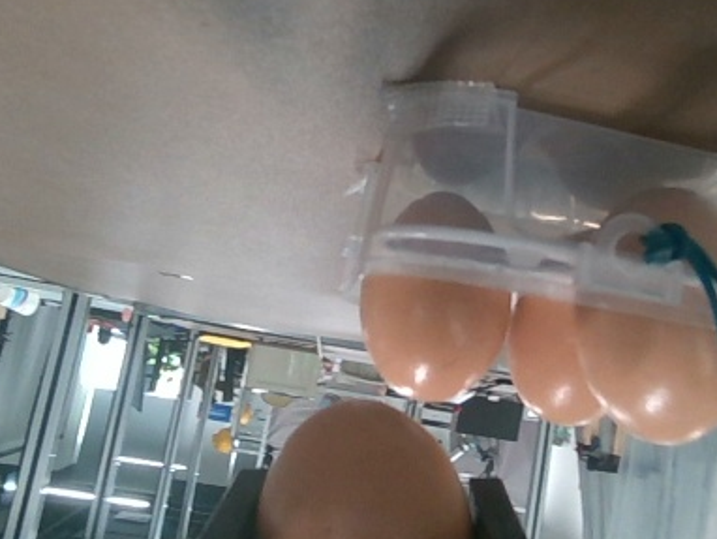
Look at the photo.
Q: Find any box. Give the pixel, then the depth in centimetres.
A: <451, 115>, 14.5 centimetres
